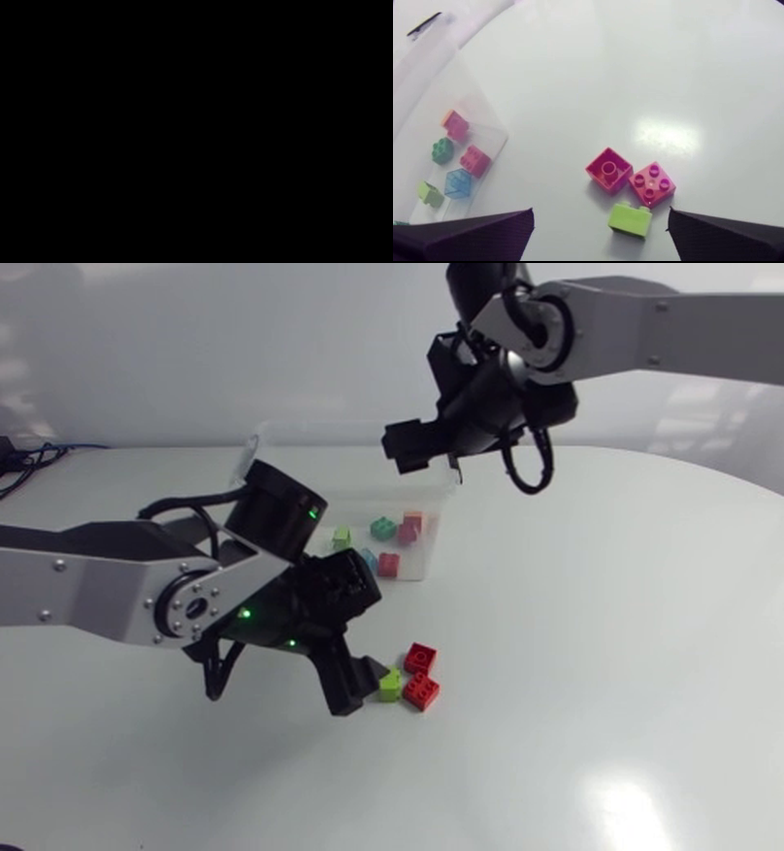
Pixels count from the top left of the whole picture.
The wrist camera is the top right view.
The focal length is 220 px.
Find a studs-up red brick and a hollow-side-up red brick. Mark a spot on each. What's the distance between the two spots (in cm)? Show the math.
Studs-up red brick: pixel (651, 184), depth ≈ 19.0 cm
Hollow-side-up red brick: pixel (609, 170), depth ≈ 20.9 cm
Difference across the image ≈ 3.9 cm
Depth difference = 20.9 − 19.0 = 1.9 cm
Straight-line distance = √(difference across the image² + depth difference²) = √(3.9² + 1.9²) = 4.3 cm
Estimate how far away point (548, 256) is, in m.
0.20
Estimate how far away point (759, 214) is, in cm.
16.9
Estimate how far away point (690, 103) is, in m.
0.24
